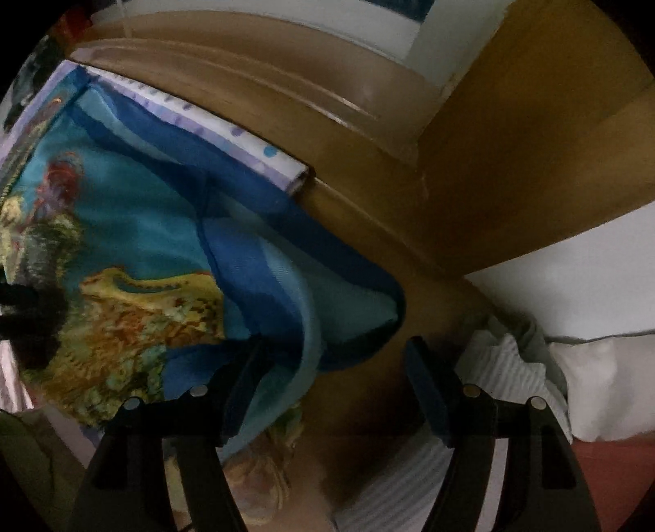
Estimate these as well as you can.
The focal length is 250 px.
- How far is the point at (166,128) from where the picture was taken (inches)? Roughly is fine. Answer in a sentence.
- The camera is separated from the point at (166,128) by 9 inches.
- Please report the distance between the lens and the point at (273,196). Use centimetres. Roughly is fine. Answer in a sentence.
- The camera is separated from the point at (273,196) by 21 centimetres.
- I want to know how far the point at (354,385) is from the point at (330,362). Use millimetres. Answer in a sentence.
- The distance of the point at (354,385) from the point at (330,362) is about 46 millimetres.
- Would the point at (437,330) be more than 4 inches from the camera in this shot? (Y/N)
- Y
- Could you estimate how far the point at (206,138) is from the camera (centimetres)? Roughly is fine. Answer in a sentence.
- Looking through the camera, the point at (206,138) is about 22 centimetres away.
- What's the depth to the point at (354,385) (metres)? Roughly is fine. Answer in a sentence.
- The z-distance from the camera to the point at (354,385) is 0.21 metres.
